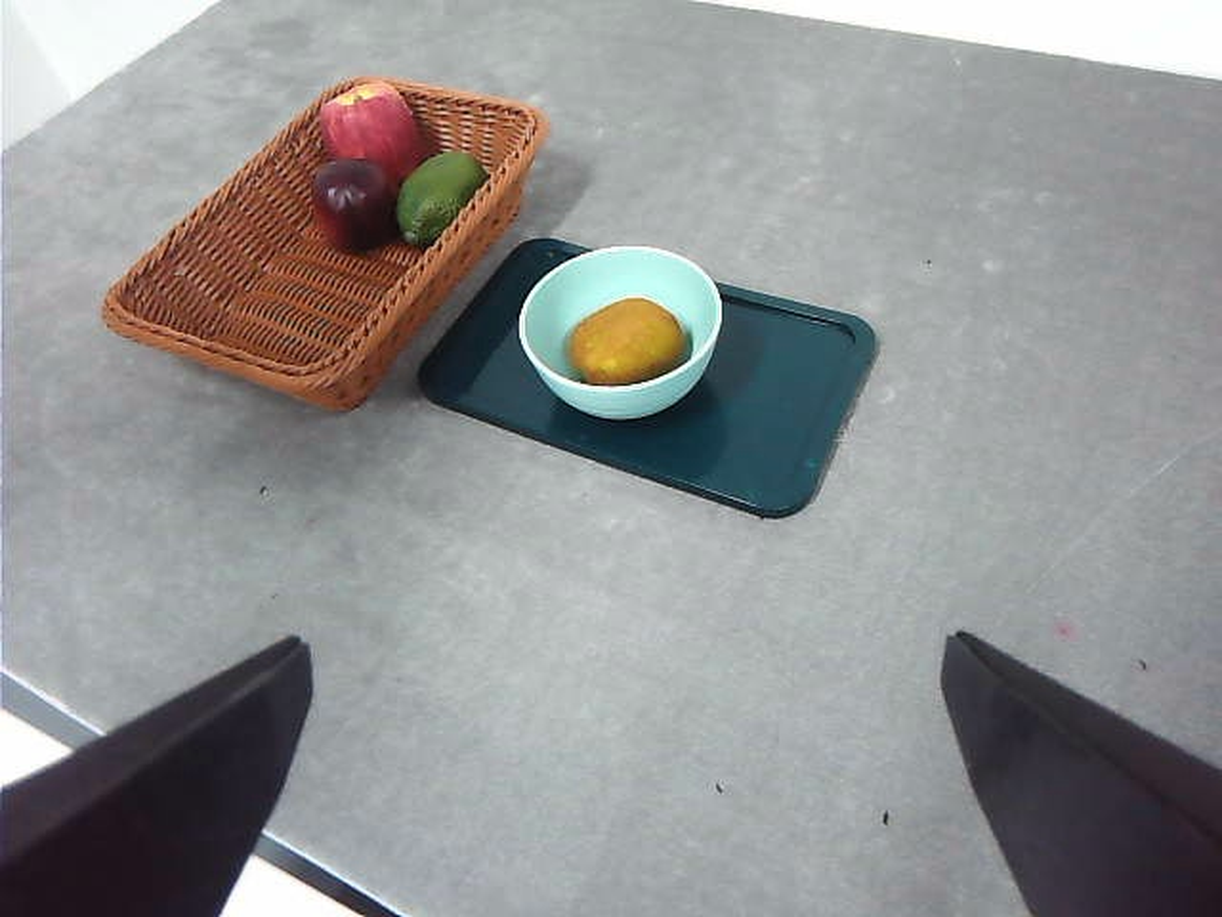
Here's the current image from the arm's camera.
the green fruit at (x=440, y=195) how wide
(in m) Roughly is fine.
0.04m
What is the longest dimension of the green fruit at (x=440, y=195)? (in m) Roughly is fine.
0.07m
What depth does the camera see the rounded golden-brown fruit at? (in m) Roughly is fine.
0.51m
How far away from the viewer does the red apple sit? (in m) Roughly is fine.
0.62m
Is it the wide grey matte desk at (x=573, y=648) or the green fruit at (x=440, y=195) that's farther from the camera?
the green fruit
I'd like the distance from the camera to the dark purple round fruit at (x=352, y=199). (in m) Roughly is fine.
0.59m
